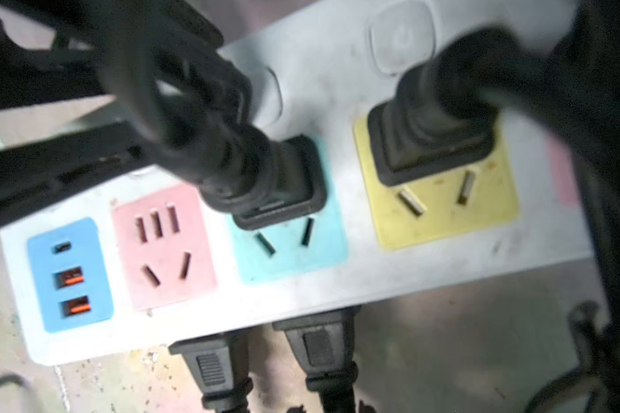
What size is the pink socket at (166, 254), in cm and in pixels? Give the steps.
Real span ≈ 3.4 cm
Edge pixels: (151, 193), (178, 301)
Span in pixels = √((178 - 151)² + (301 - 193)²) = 111 px
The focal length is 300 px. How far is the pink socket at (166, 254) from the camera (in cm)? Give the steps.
Depth = focal length × real span / span in pixels = 300 × 3.4 / 111 = 9.2 cm
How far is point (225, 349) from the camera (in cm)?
10.4
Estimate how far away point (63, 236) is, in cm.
10.7
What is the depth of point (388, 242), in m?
0.081
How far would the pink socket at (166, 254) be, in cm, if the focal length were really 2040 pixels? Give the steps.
Depth = focal length × real span / span in pixels = 2040 × 3.4 / 111 = 62.5 cm
